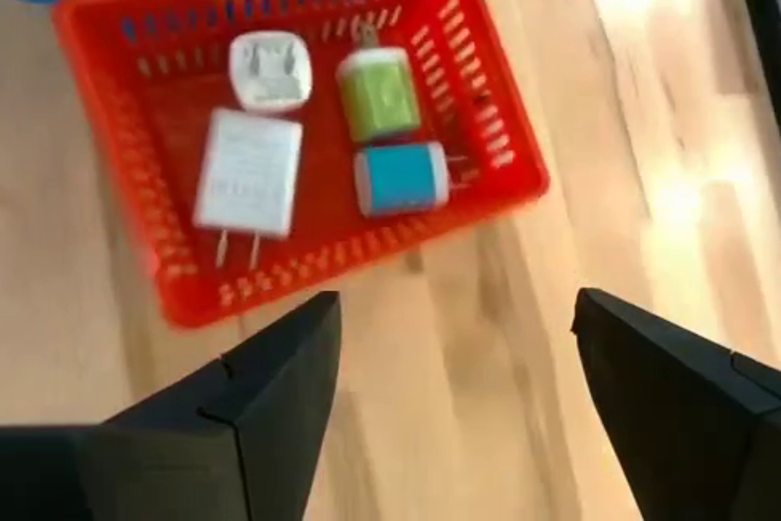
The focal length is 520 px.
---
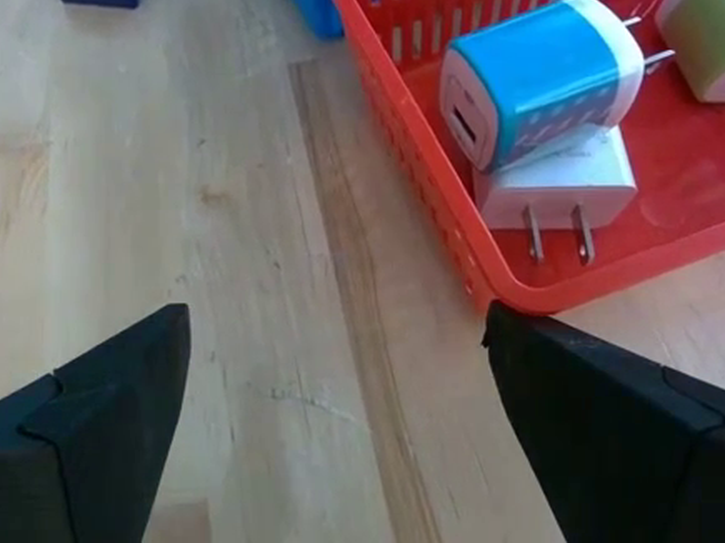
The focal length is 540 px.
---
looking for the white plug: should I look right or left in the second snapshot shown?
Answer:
right
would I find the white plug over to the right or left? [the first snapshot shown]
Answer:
left
